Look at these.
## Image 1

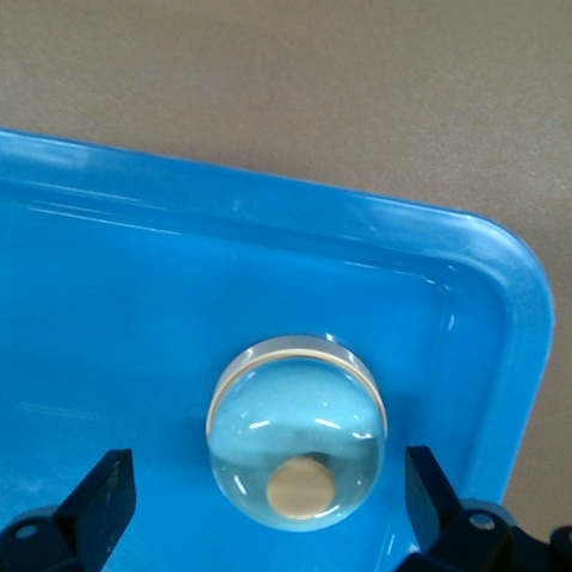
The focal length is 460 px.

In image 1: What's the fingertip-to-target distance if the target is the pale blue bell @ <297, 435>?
3.4cm
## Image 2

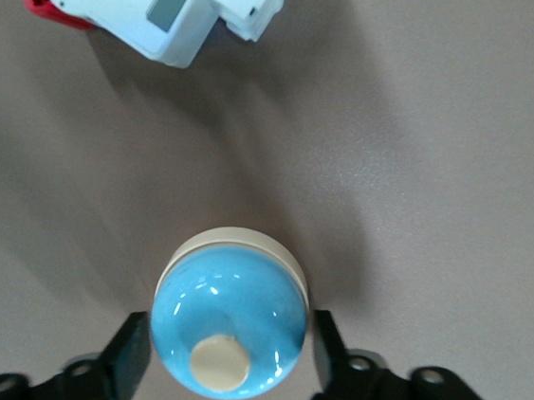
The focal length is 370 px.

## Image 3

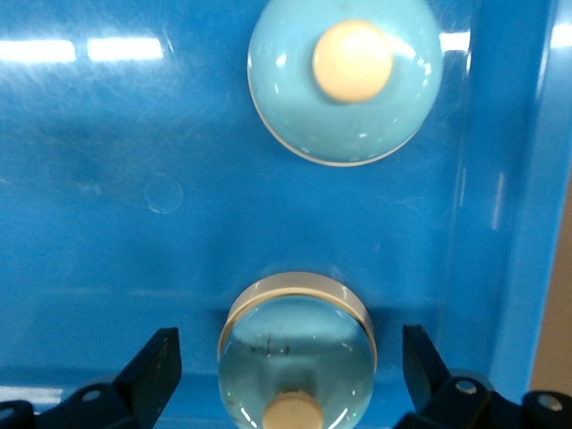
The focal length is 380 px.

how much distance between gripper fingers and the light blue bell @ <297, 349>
3.7cm
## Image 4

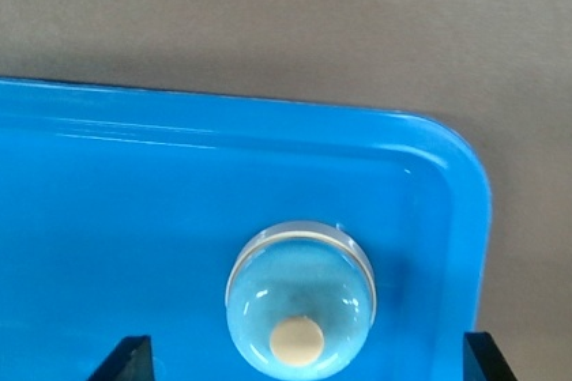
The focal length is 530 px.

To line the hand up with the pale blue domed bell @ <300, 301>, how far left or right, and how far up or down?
0.4cm left / 0.0cm up
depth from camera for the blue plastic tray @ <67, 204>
22.6cm
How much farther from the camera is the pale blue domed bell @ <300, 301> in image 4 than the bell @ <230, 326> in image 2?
7.9cm
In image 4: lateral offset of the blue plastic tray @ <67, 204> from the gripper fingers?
10.7cm left
